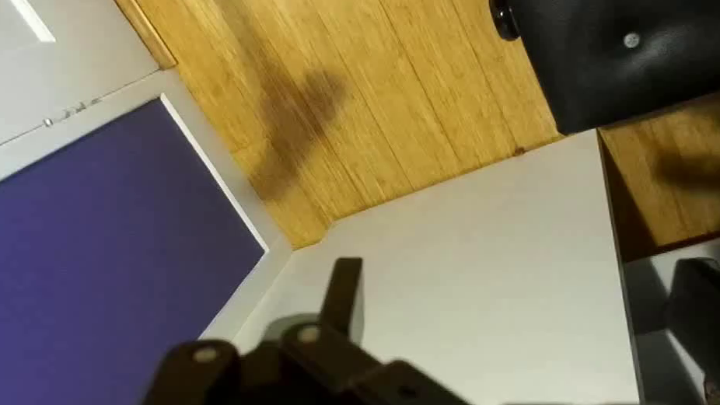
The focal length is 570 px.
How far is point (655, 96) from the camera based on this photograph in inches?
27.23

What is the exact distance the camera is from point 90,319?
3.422 ft

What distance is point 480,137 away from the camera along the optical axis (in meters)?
1.276

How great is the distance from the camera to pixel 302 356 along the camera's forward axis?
10.9cm

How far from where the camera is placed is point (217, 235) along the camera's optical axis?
53.85 inches

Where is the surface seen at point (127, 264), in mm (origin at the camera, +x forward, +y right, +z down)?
(1143, -448, 121)

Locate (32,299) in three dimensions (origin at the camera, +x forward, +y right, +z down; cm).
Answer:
(97.6, -53.3, 16.0)

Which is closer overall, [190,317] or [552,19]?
[552,19]

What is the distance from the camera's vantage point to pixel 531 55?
716mm

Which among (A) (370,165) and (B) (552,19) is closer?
(B) (552,19)

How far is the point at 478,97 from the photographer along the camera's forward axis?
123.2 cm

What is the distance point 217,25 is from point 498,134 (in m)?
0.685

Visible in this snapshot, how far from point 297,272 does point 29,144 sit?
2.016 ft

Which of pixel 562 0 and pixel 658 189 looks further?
pixel 658 189

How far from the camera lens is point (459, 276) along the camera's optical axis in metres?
0.965

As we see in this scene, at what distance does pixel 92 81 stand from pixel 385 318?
2.625ft

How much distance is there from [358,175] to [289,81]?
0.897ft

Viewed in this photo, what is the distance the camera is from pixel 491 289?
881mm

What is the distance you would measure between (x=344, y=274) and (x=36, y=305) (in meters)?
0.994

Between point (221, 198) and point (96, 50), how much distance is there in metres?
0.413

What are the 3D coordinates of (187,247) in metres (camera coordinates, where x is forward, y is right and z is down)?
(1.281, -0.374, 0.100)
